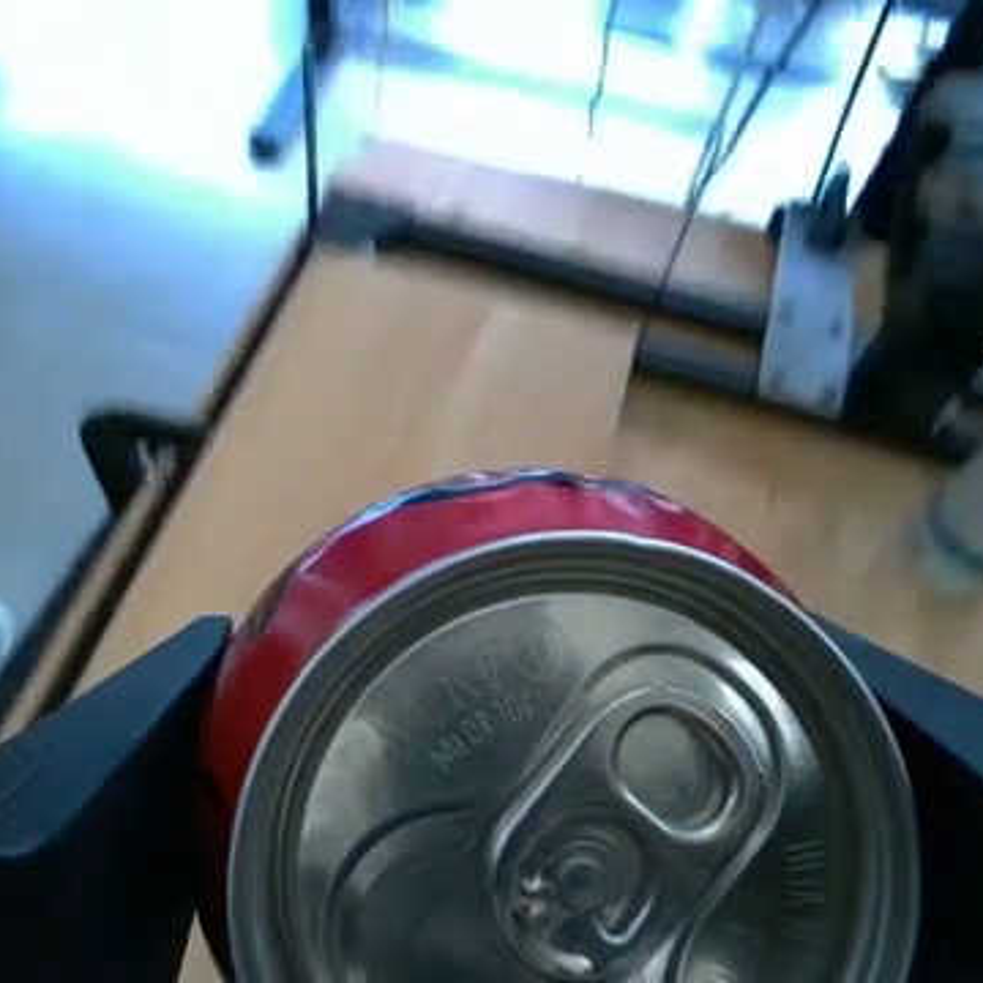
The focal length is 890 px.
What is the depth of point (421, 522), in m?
0.082
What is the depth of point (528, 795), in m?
0.070
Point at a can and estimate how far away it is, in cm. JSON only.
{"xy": [555, 763], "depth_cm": 7.1}
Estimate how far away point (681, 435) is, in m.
0.523
